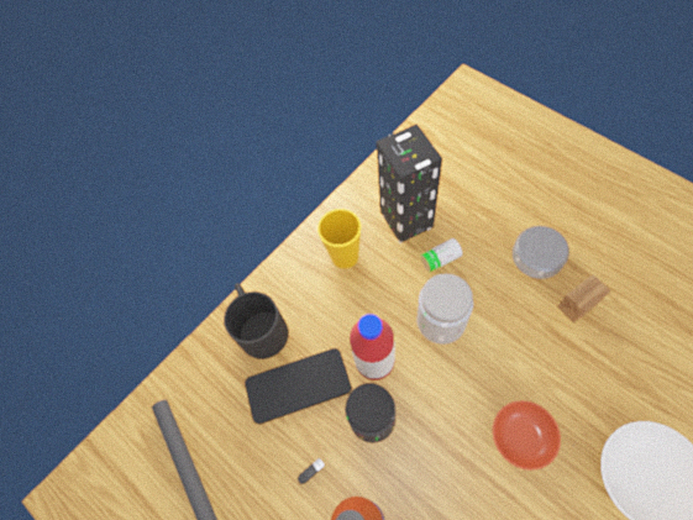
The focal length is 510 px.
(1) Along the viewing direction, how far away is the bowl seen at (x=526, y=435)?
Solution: 0.715 m.
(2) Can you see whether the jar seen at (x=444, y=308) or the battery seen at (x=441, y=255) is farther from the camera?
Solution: The battery.
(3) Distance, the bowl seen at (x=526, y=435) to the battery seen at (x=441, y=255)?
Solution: 0.299 m.
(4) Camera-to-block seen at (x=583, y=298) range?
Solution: 0.751 m.
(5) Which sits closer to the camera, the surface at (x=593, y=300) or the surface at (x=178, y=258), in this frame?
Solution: The surface at (x=593, y=300).
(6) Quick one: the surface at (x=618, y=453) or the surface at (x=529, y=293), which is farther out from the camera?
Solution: The surface at (x=529, y=293).
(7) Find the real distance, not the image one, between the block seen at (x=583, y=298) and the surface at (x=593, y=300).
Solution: 0.014 m.
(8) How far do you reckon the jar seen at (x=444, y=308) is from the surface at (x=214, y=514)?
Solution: 0.425 m.
